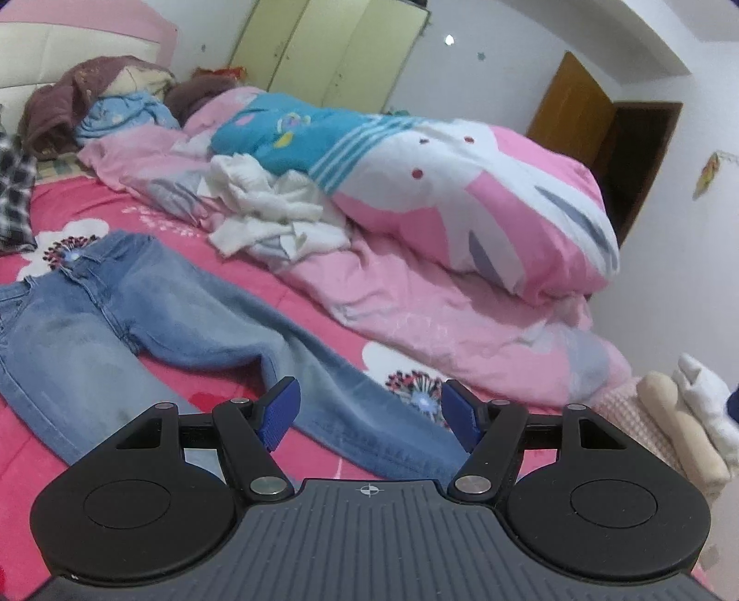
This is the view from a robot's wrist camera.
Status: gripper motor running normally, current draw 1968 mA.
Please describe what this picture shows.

The picture shows a pair of blue jeans spread out on a bed with a pink flowered sheet, with bunched blankets and clothes behind them and a dark gripper with blue-tipped parts in the foreground.

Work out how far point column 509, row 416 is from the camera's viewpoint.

8.9 cm

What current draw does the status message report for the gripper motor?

The reported current draw is 1968 mA.

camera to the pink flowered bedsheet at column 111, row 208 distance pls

54.7 cm

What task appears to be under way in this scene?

The task appears to be handling a pair of jeans laid out on a bed, possibly to fold them.

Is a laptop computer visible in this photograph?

No, it is not.

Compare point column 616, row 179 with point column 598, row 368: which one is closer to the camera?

point column 598, row 368

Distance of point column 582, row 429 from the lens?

8.0 cm

